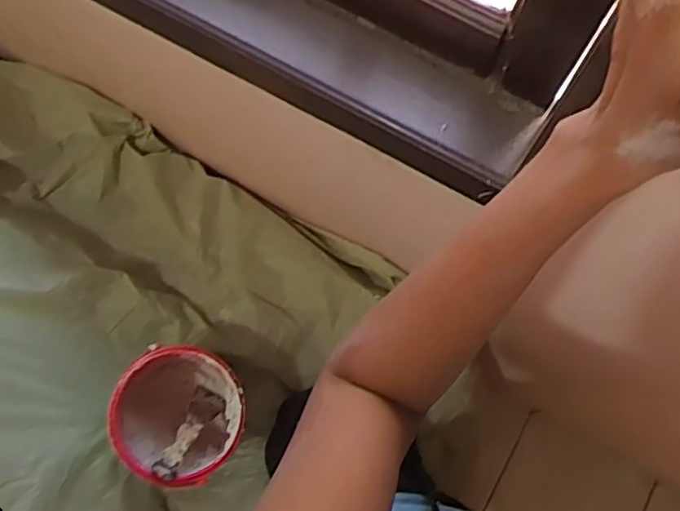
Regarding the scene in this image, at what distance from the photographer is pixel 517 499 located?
4.694ft

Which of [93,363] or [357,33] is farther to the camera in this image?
[93,363]

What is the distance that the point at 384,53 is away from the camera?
61.0cm

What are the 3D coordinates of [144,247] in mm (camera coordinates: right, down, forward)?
(-310, -12, 1006)

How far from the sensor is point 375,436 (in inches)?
13.93

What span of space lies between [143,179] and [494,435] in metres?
0.93

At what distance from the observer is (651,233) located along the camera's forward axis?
1.660 feet

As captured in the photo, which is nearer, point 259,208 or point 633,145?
point 633,145

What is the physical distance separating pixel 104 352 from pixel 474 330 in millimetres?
698

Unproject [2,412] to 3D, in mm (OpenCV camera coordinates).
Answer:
(-432, 201, 812)

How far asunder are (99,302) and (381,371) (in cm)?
63.0

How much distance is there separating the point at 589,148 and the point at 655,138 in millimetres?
33

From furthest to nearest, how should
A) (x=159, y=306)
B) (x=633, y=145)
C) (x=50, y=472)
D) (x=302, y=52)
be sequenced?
(x=159, y=306) > (x=50, y=472) > (x=302, y=52) > (x=633, y=145)

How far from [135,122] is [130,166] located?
0.08 meters

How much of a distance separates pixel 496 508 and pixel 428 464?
0.48m

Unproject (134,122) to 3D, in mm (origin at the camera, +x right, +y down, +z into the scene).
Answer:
(-330, -215, 1019)

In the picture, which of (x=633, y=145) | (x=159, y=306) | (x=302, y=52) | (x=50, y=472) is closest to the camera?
(x=633, y=145)

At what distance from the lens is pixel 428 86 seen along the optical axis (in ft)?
1.97

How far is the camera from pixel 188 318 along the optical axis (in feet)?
3.11

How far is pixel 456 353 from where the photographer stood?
374mm

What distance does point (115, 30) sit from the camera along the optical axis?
35.26 inches

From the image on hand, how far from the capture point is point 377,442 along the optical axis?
35.3cm

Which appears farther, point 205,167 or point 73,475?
point 205,167
